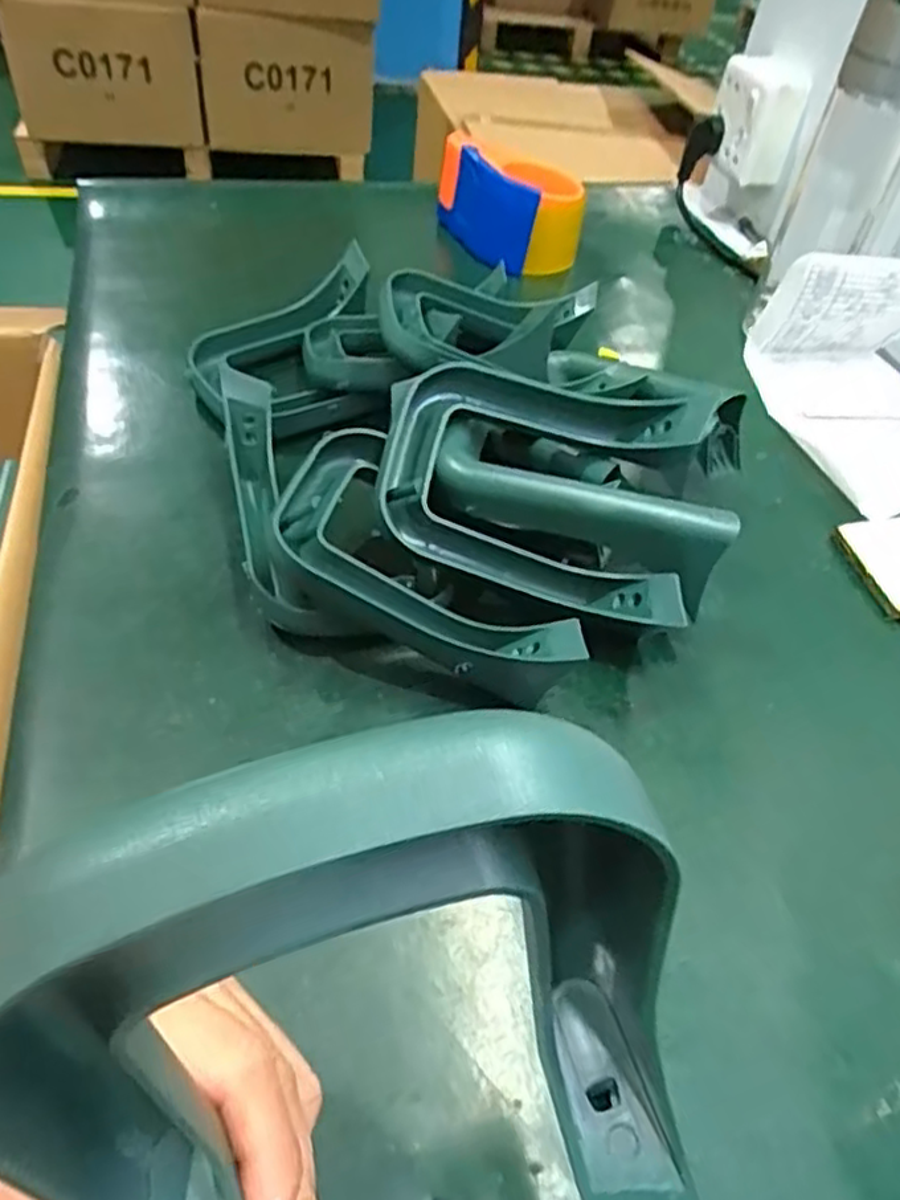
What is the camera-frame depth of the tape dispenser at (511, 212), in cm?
71.4
